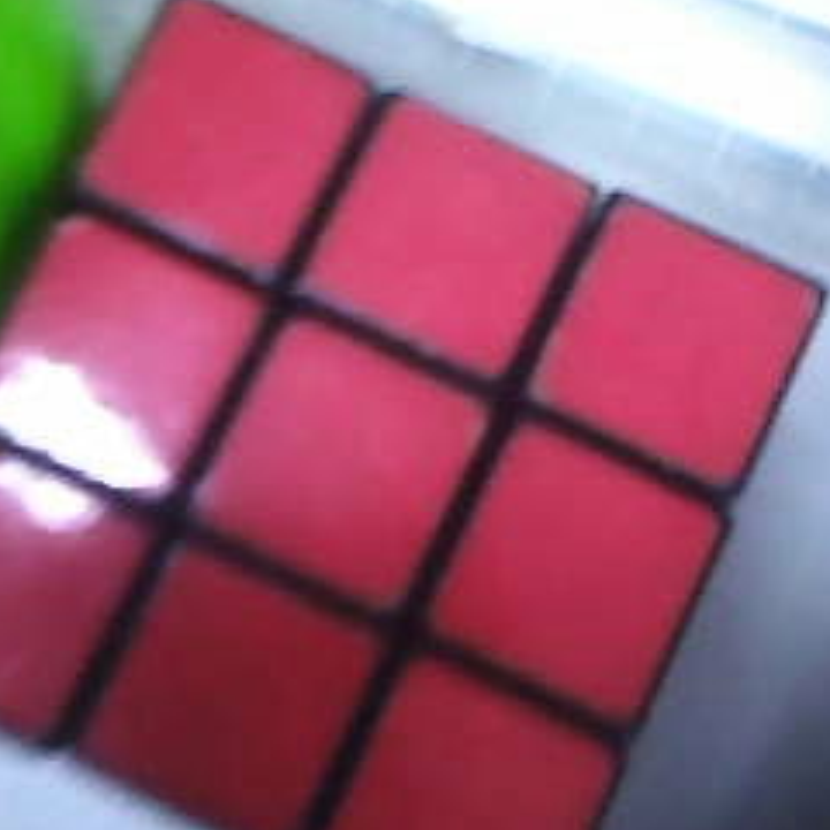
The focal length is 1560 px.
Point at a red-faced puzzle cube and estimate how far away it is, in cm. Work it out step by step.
Pixel: (364, 423)
Endpoints: (9, 311), (677, 638)
Span in the image = √((677 - 9)² + (638 - 311)²) = 744 px
True span ≈ 5.5 cm
Distance = focal length × true span / span in the image = 1560 × 5.5 / 744 = 11.5 cm
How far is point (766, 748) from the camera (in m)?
0.170
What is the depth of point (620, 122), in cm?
17.6
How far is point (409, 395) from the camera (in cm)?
11.8
